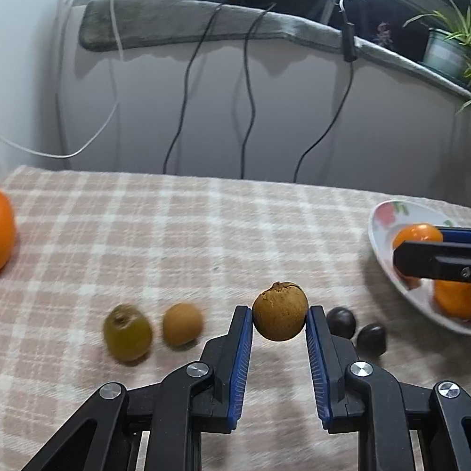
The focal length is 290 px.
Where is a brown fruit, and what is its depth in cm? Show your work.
Position in the image: (280, 308)
Opposite edges: (280, 282), (280, 341)
Size in pixels = 341 - 282 = 59 px
Physical size ≈ 2.5 cm
Distance = focal length · physical size / size in pixels = 290 · 2.5 / 59 = 12.3 cm
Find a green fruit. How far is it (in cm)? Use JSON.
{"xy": [126, 329], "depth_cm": 13.8}
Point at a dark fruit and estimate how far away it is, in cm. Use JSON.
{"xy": [372, 338], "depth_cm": 18.4}
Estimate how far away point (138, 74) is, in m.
0.352
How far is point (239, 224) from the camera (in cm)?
26.3
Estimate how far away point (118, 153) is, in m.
0.431
